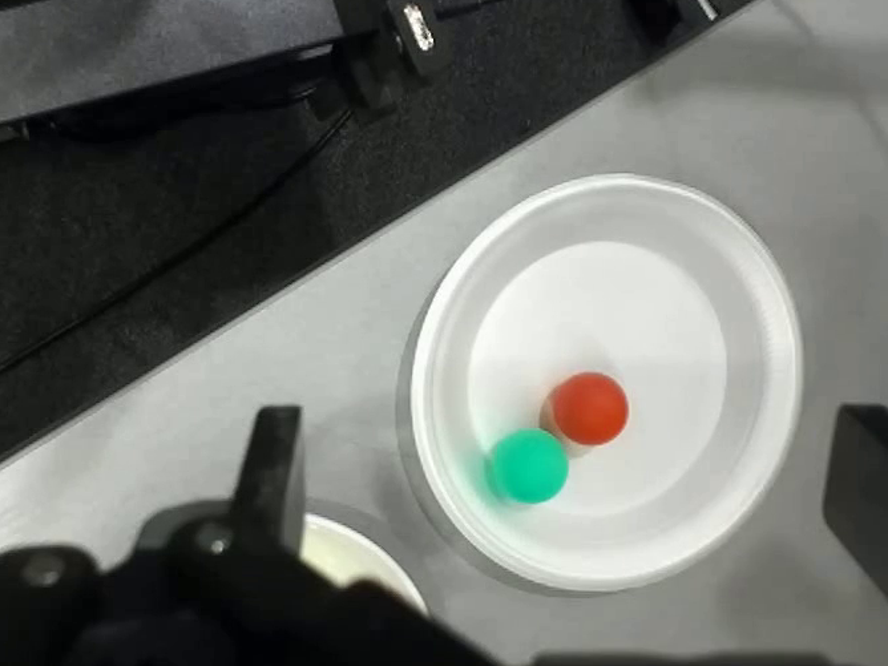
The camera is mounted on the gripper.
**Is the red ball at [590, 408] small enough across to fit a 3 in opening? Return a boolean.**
true

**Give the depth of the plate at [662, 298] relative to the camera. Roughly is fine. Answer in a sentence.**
The camera is separated from the plate at [662, 298] by 21 in.

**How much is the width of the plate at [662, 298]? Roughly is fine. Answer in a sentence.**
The physical width of the plate at [662, 298] comes out to 9 in.

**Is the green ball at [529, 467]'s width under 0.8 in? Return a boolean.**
false

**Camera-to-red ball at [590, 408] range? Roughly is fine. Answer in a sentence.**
In this image, the depth of the red ball at [590, 408] is roughly 20 in.

